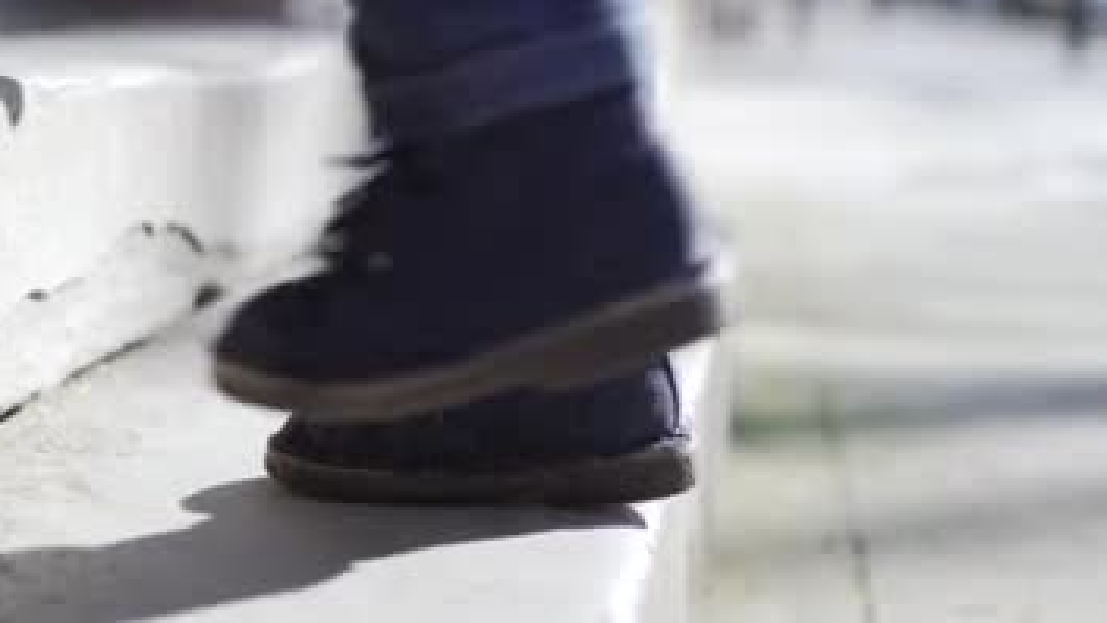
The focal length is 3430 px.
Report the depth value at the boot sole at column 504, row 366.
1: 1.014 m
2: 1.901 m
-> 1
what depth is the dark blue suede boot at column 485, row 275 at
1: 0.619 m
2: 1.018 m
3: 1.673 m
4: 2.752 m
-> 2
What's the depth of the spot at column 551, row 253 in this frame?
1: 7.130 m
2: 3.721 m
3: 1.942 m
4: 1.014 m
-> 4
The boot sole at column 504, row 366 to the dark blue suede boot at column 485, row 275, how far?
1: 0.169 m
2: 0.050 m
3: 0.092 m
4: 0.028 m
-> 4
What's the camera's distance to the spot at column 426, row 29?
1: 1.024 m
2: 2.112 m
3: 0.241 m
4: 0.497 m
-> 1
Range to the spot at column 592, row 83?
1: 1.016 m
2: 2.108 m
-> 1
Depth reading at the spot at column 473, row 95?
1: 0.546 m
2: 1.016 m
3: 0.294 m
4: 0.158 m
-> 2
